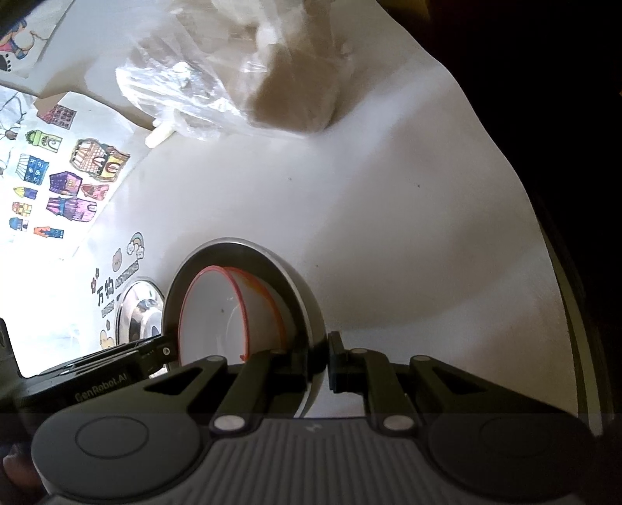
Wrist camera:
Which sits closer to the camera, the white bowls near 218,315 or the steel bowl near 303,295, in this frame?
Answer:
the steel bowl
Which one is deeper in the image, the spot at pixel 416,150 or the shallow steel plate near 140,307?
Answer:
the shallow steel plate near 140,307
Measured from the camera, is the spot at pixel 316,410 farther than the spot at pixel 420,342?
Answer:
yes
distance from camera to the spot at pixel 498,282? Use centimetres.
Answer:
approx. 15.3 cm
Is the spot at pixel 287,98 less than 10 cm out from the lens?
Answer:
no
